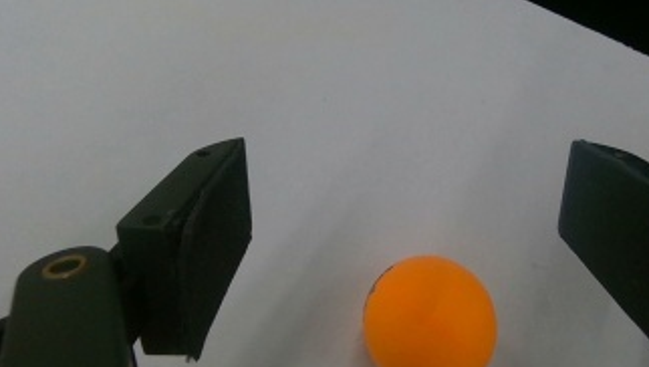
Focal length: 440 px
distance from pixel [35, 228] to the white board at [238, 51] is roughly 11 cm
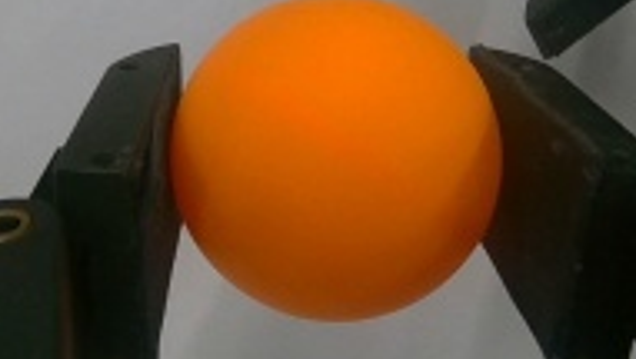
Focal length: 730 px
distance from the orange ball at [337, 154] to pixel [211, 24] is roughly 14 cm
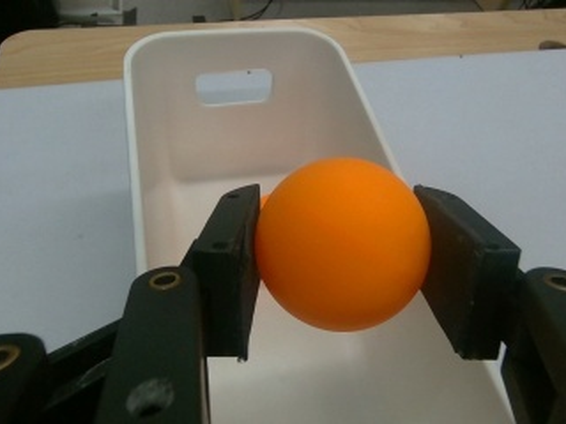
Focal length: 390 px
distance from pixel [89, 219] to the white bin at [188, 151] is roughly 7 cm
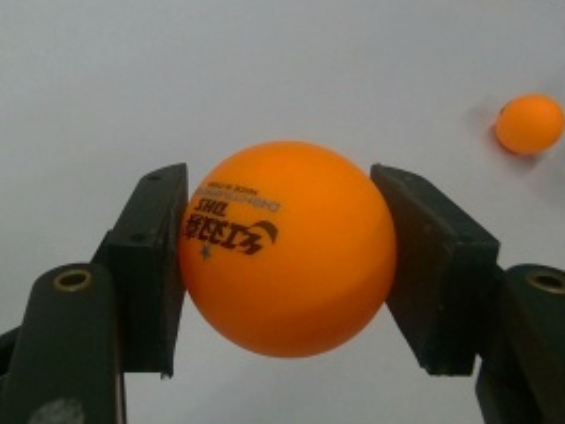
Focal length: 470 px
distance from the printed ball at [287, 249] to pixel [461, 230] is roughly 3 cm
